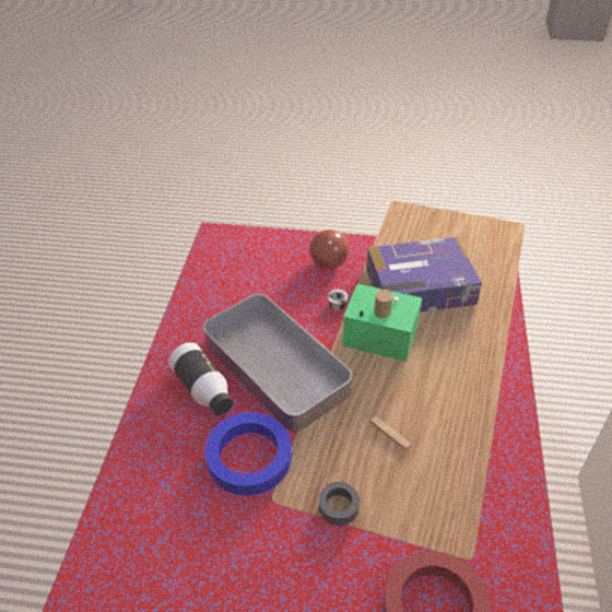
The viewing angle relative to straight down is 46 degrees.
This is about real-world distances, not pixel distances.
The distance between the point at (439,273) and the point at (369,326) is 17 centimeters.
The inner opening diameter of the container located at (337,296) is 2 centimeters.
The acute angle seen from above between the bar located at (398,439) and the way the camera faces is 43 degrees.
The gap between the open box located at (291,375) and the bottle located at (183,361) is 2 centimeters.
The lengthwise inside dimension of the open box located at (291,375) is 22 centimeters.
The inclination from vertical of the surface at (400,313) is 90 degrees.
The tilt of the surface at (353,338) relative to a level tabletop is 90 degrees.
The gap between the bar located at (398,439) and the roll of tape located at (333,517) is 10 centimeters.
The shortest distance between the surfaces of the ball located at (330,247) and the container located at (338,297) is 5 centimeters.
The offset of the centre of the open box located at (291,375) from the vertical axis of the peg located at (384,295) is 16 centimeters.
